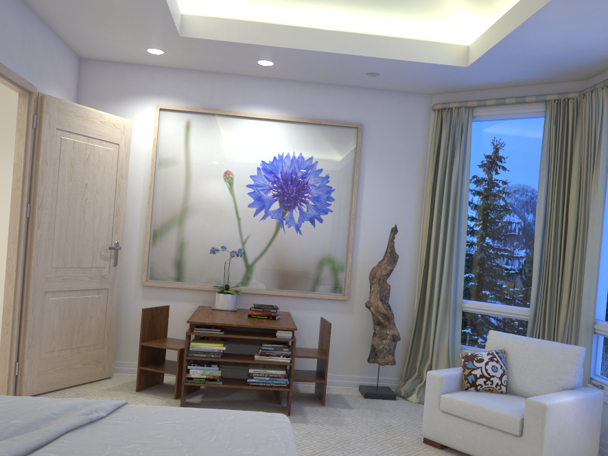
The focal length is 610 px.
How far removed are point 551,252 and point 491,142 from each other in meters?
1.02

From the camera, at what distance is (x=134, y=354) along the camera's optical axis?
490 centimetres

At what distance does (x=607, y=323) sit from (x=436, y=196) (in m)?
1.61

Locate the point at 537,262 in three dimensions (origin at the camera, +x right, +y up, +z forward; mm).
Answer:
(1707, -256, 4425)

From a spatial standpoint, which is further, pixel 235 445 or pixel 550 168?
pixel 550 168

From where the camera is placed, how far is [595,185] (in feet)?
13.2

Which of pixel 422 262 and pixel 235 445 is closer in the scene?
pixel 235 445

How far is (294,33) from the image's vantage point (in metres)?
4.20

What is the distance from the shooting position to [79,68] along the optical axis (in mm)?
4899

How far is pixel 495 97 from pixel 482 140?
35cm

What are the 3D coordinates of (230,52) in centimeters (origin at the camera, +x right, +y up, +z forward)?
(-53, 126, 441)

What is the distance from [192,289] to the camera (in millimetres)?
4943

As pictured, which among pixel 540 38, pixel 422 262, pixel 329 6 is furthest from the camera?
pixel 422 262

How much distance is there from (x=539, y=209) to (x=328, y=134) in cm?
175

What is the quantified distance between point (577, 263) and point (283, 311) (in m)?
2.25

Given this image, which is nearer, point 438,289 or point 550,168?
point 550,168

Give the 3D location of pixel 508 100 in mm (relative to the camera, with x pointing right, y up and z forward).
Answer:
(1549, 964, 4626)

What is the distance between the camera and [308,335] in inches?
197

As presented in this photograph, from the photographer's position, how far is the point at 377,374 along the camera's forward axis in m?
5.06

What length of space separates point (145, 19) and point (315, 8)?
1148 mm

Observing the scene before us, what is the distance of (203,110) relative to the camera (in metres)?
4.94

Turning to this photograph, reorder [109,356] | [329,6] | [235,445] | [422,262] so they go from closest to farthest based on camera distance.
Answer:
[235,445], [329,6], [109,356], [422,262]

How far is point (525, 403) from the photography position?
3227 mm
